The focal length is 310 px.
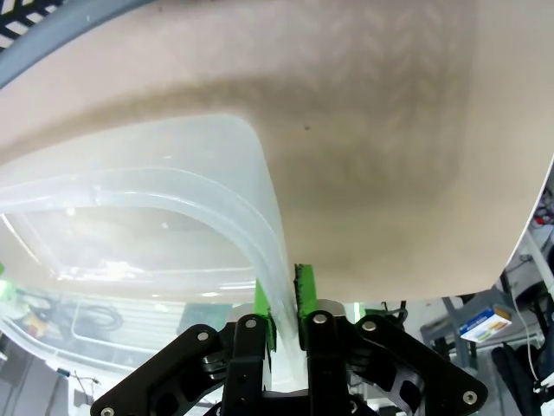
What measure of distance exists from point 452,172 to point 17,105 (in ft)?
1.028

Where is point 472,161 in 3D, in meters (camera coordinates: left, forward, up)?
(-0.127, 0.176, 0.034)

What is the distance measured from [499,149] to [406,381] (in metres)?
0.164

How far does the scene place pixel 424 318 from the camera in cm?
188.1

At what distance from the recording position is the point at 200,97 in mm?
164

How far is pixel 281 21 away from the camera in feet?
0.439

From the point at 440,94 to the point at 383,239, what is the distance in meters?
0.116

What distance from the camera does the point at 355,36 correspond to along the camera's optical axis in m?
0.136

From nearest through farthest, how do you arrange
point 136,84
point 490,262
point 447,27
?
1. point 447,27
2. point 136,84
3. point 490,262

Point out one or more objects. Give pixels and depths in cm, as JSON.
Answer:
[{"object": "basket", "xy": [131, 217], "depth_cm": 21.9}]

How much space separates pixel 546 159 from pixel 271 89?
7.89 inches

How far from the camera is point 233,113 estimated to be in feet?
0.558

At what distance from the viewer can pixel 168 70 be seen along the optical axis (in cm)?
15.4

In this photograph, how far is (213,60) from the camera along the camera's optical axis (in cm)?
14.9

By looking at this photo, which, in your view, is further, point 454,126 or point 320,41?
point 454,126

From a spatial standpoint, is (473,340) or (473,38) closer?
(473,38)

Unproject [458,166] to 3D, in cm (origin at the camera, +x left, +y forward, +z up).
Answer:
(-11.8, 17.9, 3.1)

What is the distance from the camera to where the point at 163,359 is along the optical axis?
0.089 meters
